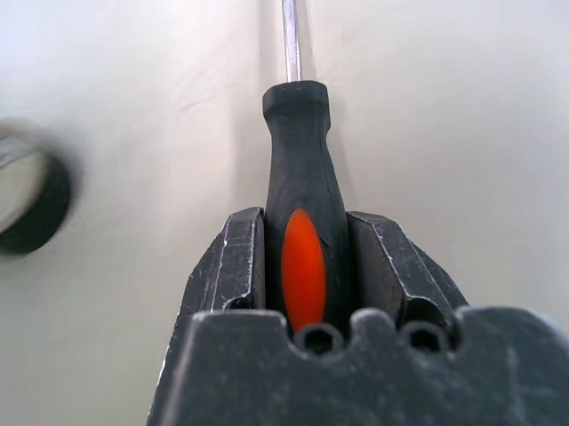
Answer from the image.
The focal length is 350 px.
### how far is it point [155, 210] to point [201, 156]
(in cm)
Approximately 2.4 centimeters

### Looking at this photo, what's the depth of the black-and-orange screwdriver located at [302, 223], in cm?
Approximately 8.3 centimeters

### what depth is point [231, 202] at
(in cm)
Approximately 11.2 centimeters

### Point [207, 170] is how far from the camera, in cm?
Approximately 11.7 centimeters

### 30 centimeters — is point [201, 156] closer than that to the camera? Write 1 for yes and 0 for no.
1

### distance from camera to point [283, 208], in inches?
Approximately 3.4 inches

